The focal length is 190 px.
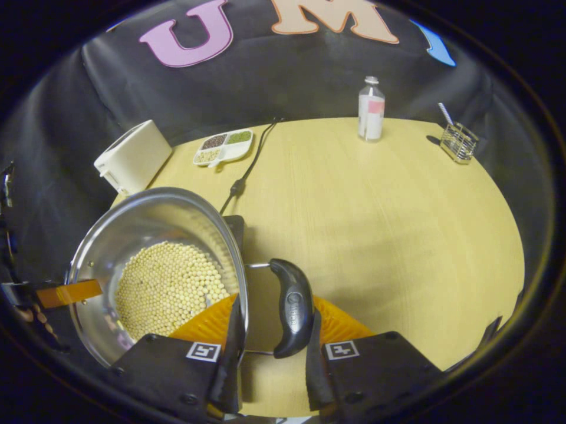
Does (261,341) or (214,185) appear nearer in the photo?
(261,341)

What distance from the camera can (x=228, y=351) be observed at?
6.3 centimetres

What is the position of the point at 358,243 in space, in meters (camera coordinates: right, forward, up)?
(0.114, 0.269, -0.053)

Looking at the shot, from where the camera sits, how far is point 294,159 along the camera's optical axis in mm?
416

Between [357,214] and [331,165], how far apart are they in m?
0.143

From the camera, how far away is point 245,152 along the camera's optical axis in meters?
0.434

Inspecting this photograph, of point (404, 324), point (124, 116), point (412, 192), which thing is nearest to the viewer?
point (404, 324)

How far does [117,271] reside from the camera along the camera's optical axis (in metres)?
0.190

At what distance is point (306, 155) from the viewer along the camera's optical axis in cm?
42.1

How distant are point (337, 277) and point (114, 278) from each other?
1.085 feet

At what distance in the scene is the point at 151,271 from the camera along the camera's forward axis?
19.5 cm

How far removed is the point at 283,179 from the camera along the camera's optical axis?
1.247 ft

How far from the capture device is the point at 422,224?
0.266 m

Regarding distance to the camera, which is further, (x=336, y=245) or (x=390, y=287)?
(x=336, y=245)

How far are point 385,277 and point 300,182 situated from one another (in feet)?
0.805

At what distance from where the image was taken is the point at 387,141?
0.422 meters

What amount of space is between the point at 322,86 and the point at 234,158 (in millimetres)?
366

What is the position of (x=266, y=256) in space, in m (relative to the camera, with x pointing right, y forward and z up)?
(-0.024, 0.280, -0.076)

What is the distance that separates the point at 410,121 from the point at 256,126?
0.561m

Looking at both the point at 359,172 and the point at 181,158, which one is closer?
the point at 359,172

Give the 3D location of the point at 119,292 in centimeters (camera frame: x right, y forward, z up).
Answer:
(-23.1, 17.2, -13.1)

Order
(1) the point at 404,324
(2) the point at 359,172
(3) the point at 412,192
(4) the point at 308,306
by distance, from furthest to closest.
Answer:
(2) the point at 359,172 → (3) the point at 412,192 → (1) the point at 404,324 → (4) the point at 308,306

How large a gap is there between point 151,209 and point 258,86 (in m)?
0.504
